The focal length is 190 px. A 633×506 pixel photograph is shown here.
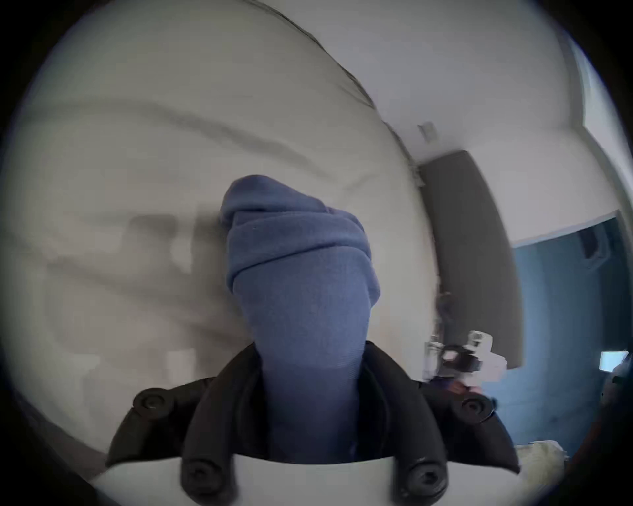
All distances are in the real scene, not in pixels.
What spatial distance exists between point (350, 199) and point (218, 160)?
268mm

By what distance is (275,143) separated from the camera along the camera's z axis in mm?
252

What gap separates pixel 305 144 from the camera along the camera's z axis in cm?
30.6

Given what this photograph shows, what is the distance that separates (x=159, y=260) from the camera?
0.404 ft

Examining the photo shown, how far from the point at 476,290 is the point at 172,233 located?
120.2 cm

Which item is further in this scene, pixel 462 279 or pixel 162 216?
pixel 462 279

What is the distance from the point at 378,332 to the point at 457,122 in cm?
148.5

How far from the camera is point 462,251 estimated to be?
0.902 metres

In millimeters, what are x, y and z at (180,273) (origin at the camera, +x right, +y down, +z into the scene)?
(-119, 18, 136)

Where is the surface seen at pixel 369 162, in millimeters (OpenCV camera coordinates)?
(162, -284, 523)

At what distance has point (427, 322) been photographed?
67.0cm

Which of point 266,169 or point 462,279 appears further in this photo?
point 462,279

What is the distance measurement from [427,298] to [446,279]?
1.158ft

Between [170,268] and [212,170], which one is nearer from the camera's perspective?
[170,268]

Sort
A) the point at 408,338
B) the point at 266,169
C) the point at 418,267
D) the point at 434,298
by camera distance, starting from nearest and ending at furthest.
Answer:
the point at 266,169, the point at 408,338, the point at 418,267, the point at 434,298

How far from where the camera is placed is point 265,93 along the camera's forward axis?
25.5 cm

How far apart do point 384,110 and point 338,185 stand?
43.73 inches

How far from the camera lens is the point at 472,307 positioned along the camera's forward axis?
2.463 feet

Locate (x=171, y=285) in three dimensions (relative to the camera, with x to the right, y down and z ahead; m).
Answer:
(-0.125, 0.028, 0.128)

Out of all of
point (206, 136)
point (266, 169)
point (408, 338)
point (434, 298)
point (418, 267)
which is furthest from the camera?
point (434, 298)

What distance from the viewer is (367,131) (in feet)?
2.076

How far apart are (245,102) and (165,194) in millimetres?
205

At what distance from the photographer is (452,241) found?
969 millimetres
